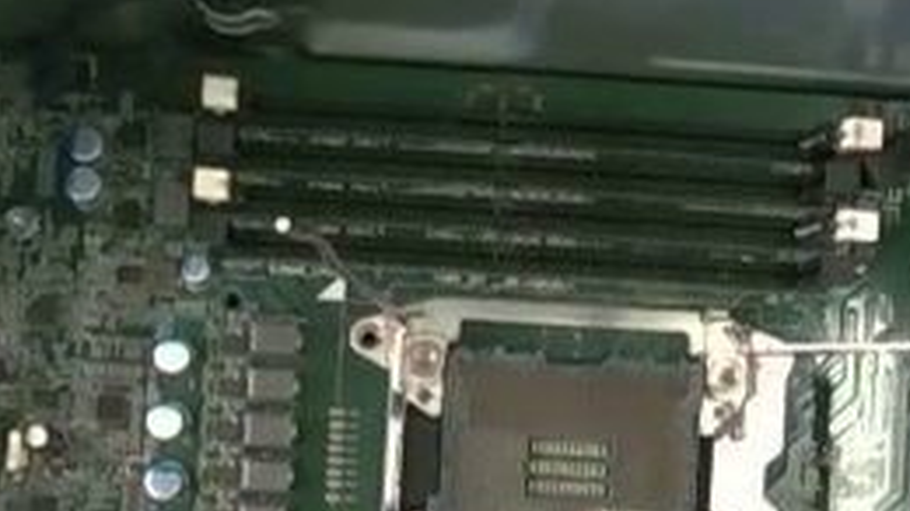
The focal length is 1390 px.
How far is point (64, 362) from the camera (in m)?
0.319
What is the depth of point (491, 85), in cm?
32.2
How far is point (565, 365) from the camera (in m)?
0.319
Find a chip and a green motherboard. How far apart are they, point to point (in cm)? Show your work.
Chip: pixel (572, 460), depth ≈ 31.9 cm
Green motherboard: pixel (362, 383), depth ≈ 31.9 cm
Offset in the image plane ≈ 5.1 cm
Depth offset = 31.9 - 31.9 = 0.0 cm
Distance = sqrt(offset in the image plane^2 + depth offset^2) = sqrt(5.1^2 + 0.0^2) = 5.1 cm
